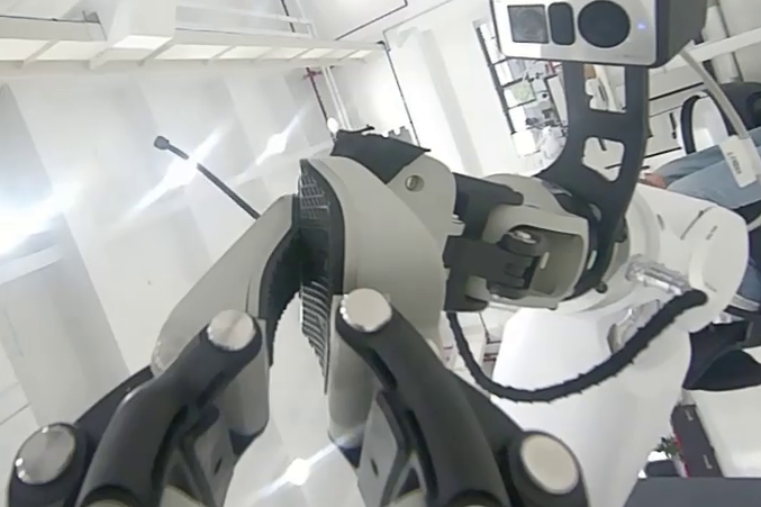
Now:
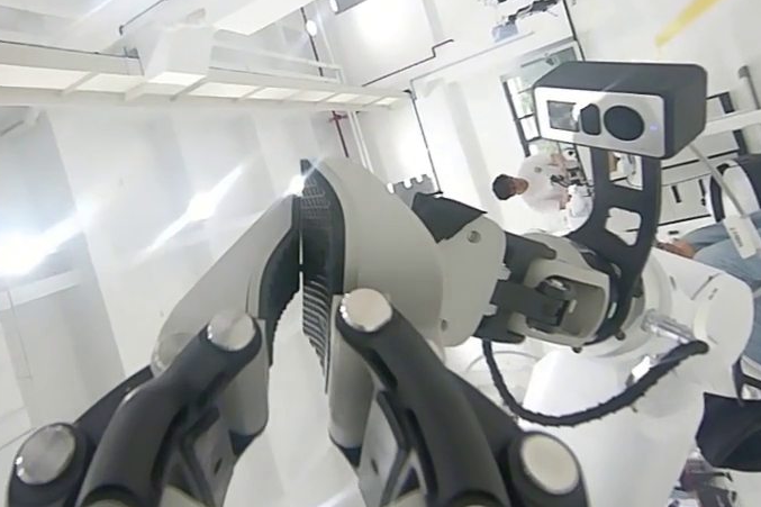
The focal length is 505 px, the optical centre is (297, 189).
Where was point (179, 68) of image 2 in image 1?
[143, 30]
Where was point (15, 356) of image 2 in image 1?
[3, 335]
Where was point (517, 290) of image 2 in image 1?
[475, 248]
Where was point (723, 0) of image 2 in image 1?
out of view
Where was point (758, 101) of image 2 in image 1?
[727, 30]
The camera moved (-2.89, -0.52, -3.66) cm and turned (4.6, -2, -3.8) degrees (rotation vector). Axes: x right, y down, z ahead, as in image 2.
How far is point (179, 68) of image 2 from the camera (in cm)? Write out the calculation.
In image 1: (143, 30)
Lens distortion: small
Corrected for the turn = (143, 30) rotated by (-4.6, 2, 3.8) degrees = (174, 66)
Parallax in x = 174 - 179 = -5 px, too small to triangulate
Estimated depth ≈ 535.4 cm
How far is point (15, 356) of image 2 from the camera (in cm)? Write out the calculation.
In image 1: (3, 335)
Lens distortion: small
Corrected for the turn = (3, 335) rotated by (-4.6, 2, 3.8) degrees = (9, 357)
Parallax in x = 9 - 15 = -6 px, too small to triangulate
Estimated depth ≈ 413.4 cm
